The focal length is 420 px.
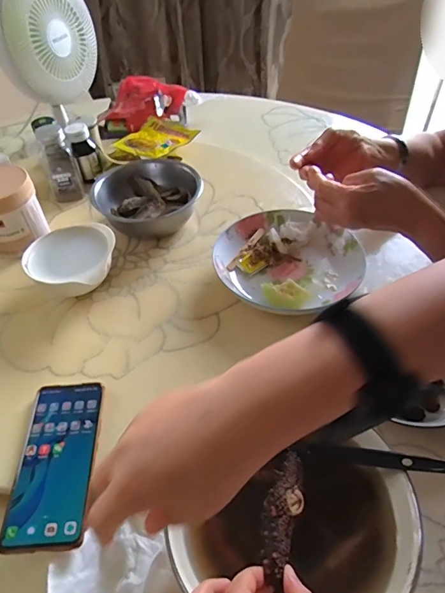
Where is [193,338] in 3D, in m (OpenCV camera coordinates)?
(-0.035, 0.051, 0.511)

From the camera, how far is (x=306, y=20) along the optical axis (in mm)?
1245

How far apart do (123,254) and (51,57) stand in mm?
389

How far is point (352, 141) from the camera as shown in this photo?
575mm

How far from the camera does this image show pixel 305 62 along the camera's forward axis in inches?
52.82

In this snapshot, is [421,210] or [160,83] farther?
[160,83]

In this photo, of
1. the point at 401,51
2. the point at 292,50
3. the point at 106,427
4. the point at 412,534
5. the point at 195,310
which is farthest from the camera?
the point at 292,50

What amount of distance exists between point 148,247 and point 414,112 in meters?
0.976

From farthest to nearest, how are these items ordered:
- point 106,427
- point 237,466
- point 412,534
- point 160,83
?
point 160,83
point 106,427
point 412,534
point 237,466

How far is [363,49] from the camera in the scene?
3.868ft

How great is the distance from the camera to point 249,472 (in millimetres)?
227

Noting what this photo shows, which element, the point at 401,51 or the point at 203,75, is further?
the point at 203,75

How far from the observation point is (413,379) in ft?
0.749

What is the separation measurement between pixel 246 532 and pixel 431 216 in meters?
0.364

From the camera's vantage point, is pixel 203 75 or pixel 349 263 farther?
pixel 203 75

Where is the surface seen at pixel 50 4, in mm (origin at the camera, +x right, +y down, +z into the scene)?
(-280, -474, 681)

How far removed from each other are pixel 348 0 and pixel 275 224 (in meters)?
0.907

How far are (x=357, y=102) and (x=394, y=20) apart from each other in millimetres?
286

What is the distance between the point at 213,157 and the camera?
2.488 feet

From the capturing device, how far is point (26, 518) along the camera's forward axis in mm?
378

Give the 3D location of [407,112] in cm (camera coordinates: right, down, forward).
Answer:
(53.6, -53.5, 122.0)

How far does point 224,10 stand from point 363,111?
548 millimetres

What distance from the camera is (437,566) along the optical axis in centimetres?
37.6
